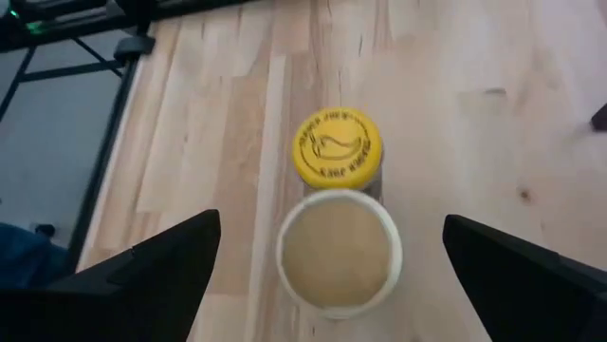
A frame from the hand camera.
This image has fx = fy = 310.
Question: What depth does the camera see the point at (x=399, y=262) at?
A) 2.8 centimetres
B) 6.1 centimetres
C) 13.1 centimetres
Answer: C

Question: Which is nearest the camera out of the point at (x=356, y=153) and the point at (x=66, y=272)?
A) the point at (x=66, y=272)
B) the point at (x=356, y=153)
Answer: B

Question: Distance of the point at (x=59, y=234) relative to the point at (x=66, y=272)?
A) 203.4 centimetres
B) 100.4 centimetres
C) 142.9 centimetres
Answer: C

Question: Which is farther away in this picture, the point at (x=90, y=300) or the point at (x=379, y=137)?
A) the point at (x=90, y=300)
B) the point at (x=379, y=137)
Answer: B

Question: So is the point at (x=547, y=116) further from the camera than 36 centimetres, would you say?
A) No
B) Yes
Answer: A

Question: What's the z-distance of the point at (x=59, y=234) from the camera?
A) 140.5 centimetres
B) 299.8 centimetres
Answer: A

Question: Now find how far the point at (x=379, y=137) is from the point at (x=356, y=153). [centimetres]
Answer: 1.6 centimetres.

